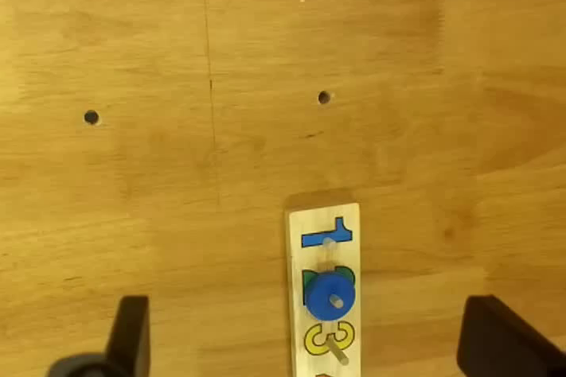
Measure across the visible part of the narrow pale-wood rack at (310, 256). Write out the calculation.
Physical size ≈ 5.7 cm
Edges: (290, 324), (360, 323)
Size in pixels = √((360 - 290)² + (324 - 323)²) = 70 px
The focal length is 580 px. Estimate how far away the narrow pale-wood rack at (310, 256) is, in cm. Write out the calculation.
Distance = focal length · physical size / size in pixels = 580 · 5.7 / 70 = 47.2 cm
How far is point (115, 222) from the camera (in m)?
0.408
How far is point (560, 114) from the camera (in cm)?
44.7
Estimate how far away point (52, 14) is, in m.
0.365
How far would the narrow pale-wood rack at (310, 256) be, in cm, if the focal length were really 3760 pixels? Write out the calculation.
Distance = focal length · physical size / size in pixels = 3760 · 5.7 / 70 = 306.2 cm
